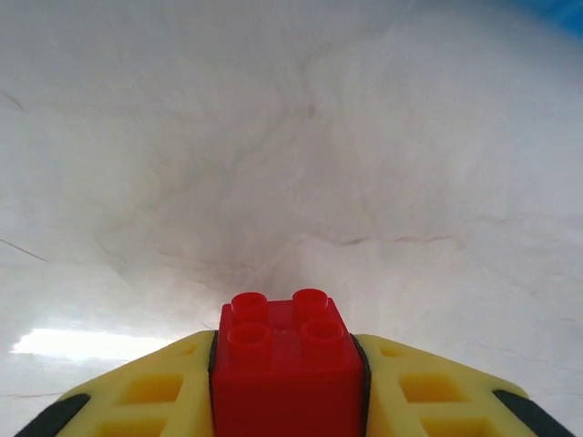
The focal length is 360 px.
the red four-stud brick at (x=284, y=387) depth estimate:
0.064 metres.
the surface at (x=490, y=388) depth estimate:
0.062 metres.
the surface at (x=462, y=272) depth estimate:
0.163 metres.
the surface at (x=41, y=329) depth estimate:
0.123 metres.
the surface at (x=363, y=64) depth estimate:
0.138 metres.
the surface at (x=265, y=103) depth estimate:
0.131 metres.
